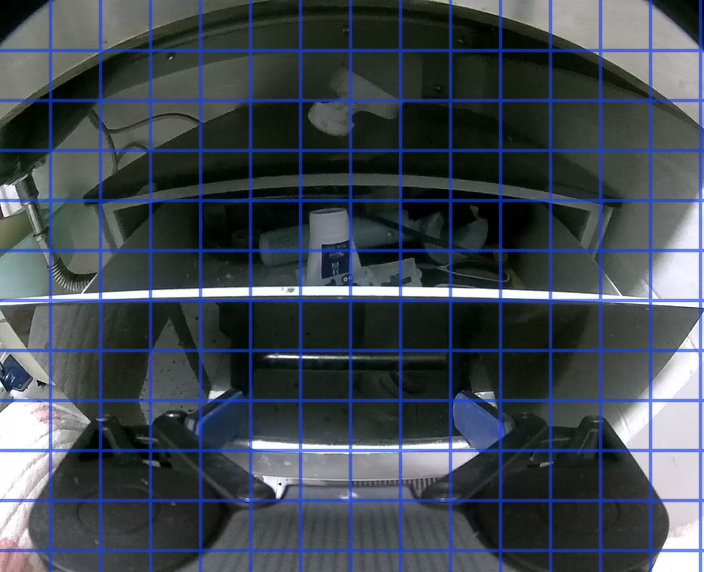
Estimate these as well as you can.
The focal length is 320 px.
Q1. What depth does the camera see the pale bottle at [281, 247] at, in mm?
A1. 342mm.

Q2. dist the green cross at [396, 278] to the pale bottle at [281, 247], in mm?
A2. 126mm.

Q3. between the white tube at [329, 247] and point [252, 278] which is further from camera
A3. Point [252, 278].

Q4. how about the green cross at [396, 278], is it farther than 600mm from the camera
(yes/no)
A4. No.

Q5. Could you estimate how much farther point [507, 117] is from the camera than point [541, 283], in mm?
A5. 104mm.

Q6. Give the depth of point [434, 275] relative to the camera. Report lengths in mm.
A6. 331mm.

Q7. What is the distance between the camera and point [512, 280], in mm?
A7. 337mm.

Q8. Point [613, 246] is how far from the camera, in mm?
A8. 231mm.

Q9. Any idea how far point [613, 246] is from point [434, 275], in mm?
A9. 192mm.

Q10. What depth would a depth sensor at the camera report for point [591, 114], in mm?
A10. 220mm.

